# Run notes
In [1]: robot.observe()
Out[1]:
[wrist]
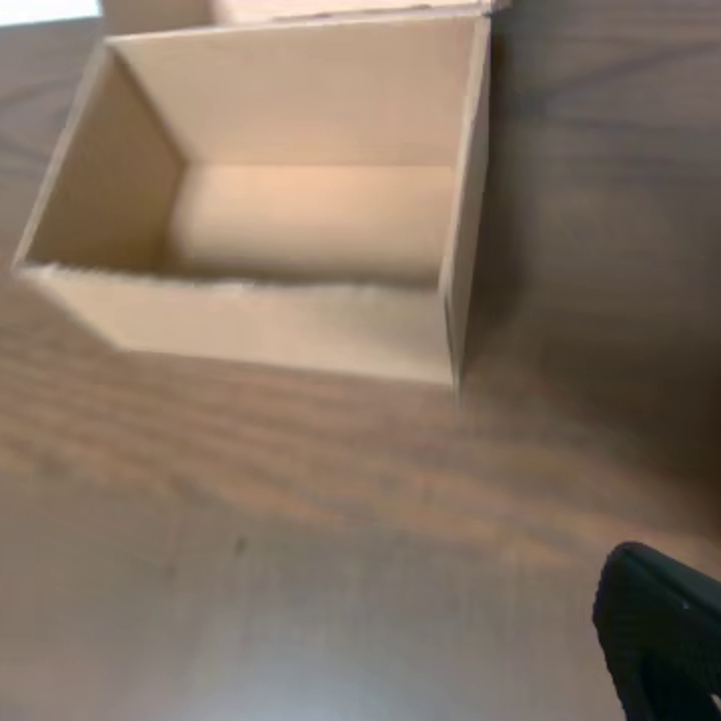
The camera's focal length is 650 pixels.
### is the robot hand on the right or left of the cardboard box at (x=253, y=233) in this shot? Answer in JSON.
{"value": "right"}

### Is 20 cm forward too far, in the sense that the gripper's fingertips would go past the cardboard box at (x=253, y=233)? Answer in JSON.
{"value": false}

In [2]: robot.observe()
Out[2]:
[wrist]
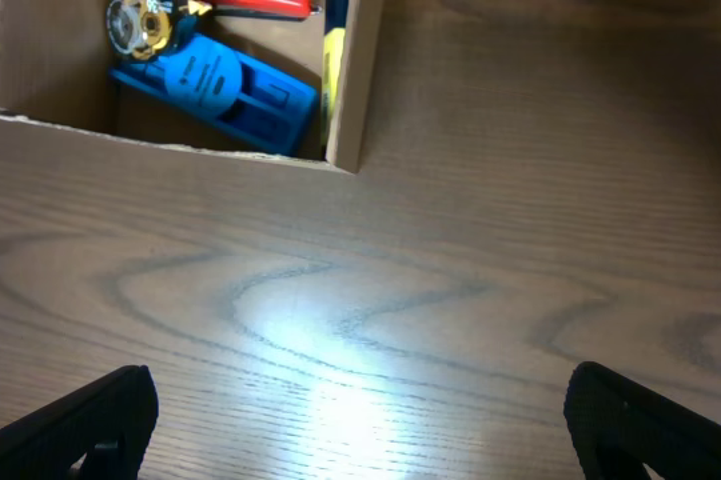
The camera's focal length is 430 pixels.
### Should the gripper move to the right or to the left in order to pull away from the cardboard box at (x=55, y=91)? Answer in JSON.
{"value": "right"}

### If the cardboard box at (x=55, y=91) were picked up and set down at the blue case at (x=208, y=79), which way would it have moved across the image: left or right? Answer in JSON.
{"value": "right"}

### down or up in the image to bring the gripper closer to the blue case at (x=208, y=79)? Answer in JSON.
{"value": "up"}

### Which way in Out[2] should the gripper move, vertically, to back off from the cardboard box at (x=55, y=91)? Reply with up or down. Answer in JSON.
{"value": "down"}

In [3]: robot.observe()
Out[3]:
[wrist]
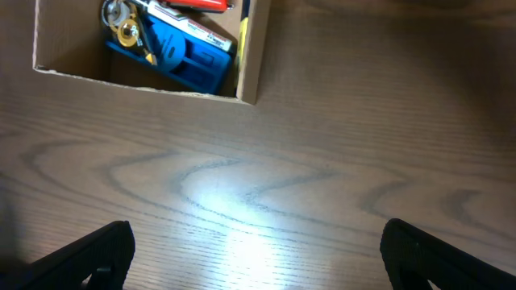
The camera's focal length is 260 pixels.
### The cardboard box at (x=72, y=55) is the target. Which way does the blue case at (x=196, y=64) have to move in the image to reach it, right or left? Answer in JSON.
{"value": "left"}

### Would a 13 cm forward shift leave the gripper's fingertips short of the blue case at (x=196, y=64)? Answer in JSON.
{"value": true}

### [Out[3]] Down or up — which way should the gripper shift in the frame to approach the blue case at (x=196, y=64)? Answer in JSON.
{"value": "up"}

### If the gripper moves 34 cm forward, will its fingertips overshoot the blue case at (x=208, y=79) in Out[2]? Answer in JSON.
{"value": true}

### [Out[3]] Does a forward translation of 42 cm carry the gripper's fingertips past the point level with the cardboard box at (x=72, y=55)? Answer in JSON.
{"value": true}

